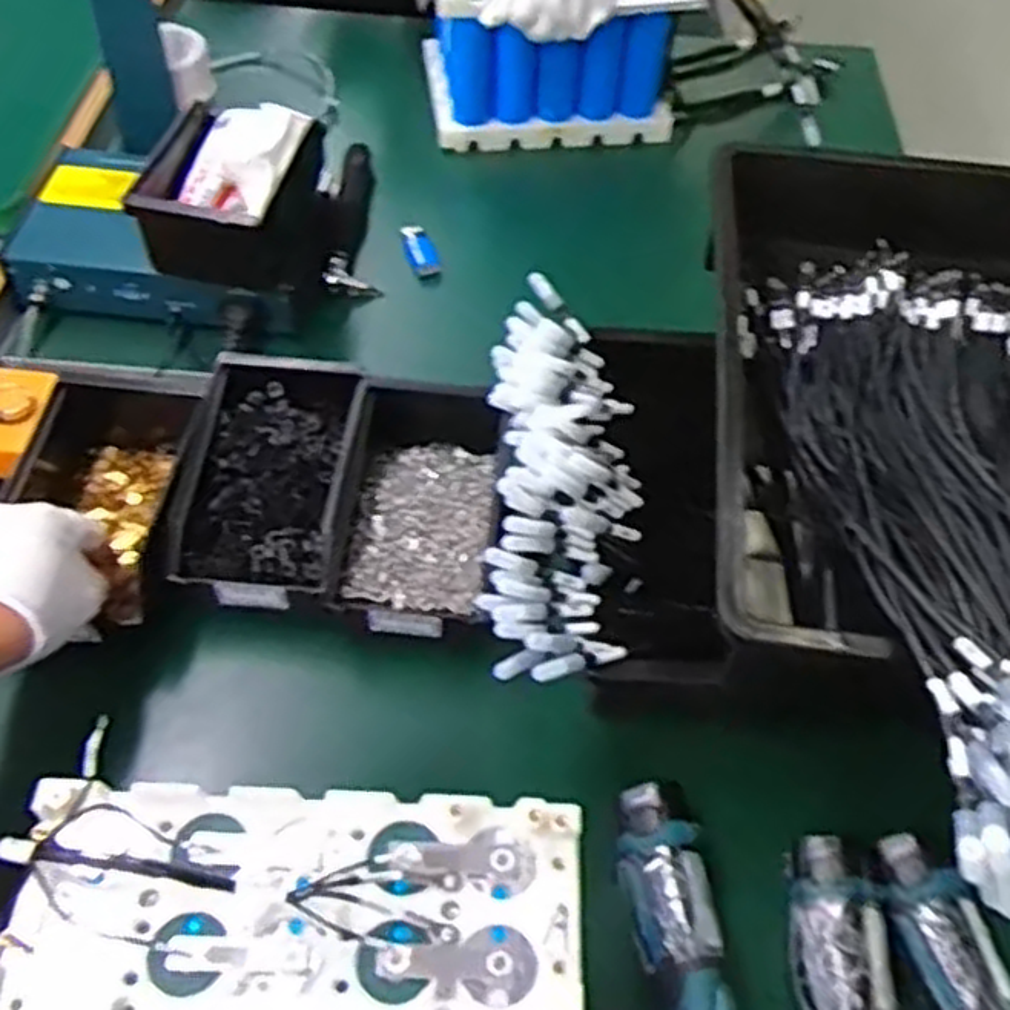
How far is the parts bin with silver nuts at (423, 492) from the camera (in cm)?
69.9
